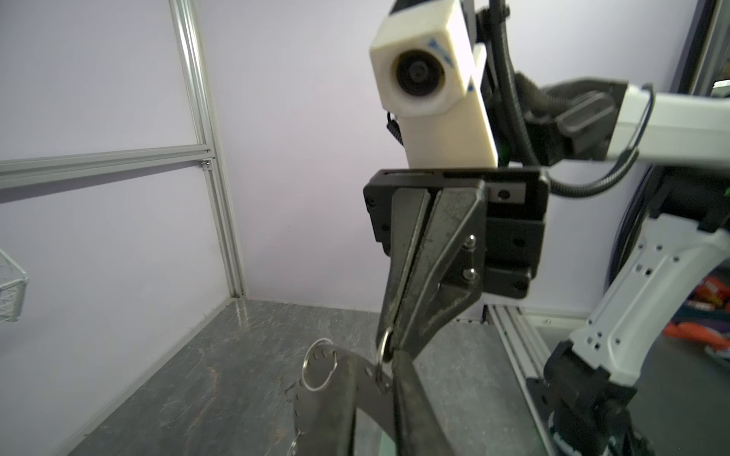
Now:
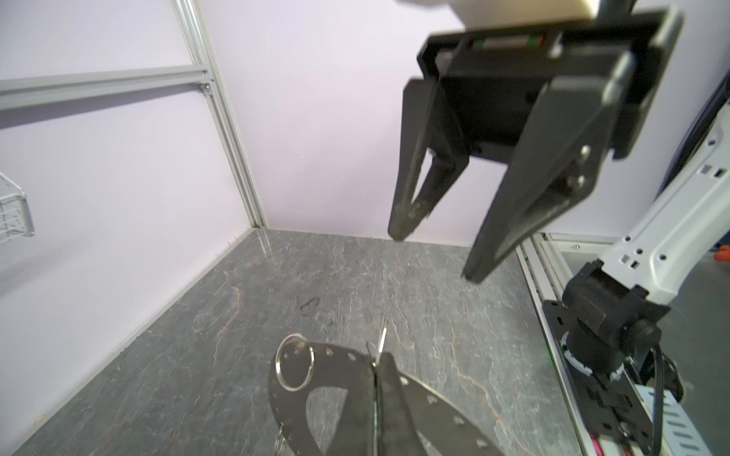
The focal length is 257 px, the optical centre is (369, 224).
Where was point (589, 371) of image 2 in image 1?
[578, 455]
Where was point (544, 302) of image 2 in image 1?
[527, 380]
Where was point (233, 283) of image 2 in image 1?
[209, 363]
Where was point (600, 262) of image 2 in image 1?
[570, 343]
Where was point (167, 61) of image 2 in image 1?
[174, 141]
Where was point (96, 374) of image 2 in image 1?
out of view
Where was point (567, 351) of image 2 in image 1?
[555, 434]
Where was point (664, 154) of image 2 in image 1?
[606, 240]
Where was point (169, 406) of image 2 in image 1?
out of view
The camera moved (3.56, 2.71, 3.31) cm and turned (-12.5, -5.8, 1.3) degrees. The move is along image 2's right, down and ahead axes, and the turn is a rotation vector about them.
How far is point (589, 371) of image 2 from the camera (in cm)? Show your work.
In image 1: (578, 455)
Lens distortion: small, but non-square pixels can throw off triangulation
Estimated depth ≈ 34.8 cm
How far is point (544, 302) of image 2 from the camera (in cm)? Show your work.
In image 1: (527, 380)
Lens distortion: small, but non-square pixels can throw off triangulation
Estimated depth ≈ 45.7 cm
